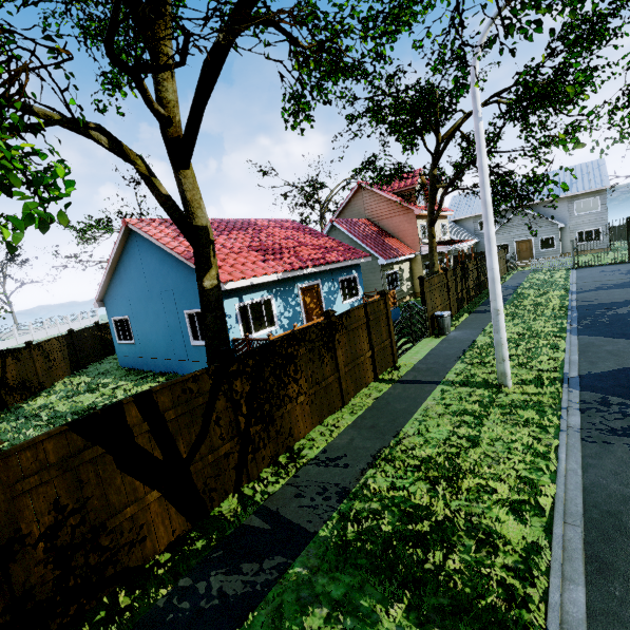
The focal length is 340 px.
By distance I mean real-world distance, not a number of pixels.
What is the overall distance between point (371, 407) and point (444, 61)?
50.8 ft

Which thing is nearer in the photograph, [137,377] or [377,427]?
[377,427]

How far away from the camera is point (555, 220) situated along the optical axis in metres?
36.1

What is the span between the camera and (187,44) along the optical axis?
4.51 meters

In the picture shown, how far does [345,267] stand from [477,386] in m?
10.5

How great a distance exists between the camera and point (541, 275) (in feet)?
87.6

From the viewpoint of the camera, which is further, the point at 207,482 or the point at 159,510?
the point at 207,482

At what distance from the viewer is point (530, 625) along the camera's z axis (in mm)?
3618

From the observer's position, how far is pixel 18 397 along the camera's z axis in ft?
47.2

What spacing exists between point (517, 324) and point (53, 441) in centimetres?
1576

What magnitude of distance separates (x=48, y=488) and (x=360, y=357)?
7474mm

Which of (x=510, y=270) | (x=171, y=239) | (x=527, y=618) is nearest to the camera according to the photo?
(x=527, y=618)

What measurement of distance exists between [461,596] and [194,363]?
11.9 meters

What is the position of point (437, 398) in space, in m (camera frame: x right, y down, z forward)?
(3.16, 2.14, 8.83)

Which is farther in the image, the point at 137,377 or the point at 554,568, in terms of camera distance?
the point at 137,377

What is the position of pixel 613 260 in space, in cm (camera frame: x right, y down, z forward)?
(2495, -462, 2868)

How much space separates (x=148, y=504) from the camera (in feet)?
16.3

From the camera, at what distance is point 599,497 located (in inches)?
200

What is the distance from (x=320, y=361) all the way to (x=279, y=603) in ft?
16.1

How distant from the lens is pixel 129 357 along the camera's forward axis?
17331 millimetres

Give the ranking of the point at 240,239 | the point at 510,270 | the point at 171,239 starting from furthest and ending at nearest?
1. the point at 510,270
2. the point at 240,239
3. the point at 171,239

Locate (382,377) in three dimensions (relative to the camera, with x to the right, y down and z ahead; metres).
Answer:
(2.11, 1.94, 10.67)

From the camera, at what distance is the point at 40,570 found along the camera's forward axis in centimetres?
392
